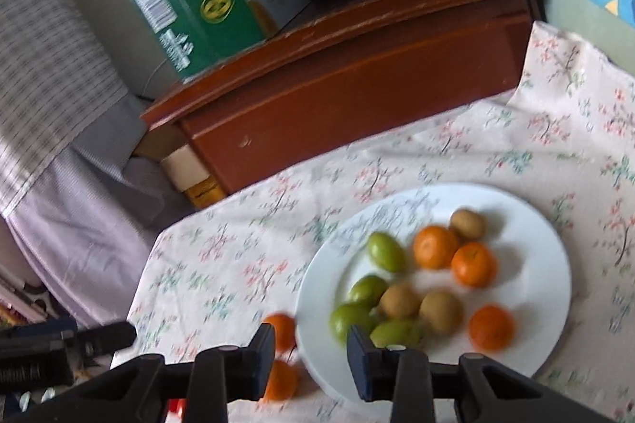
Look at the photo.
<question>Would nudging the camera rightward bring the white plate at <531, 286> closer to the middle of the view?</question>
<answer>yes</answer>
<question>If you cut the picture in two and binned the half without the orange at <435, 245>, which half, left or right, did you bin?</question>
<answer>left</answer>
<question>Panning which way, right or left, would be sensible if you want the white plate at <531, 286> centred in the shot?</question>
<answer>right</answer>
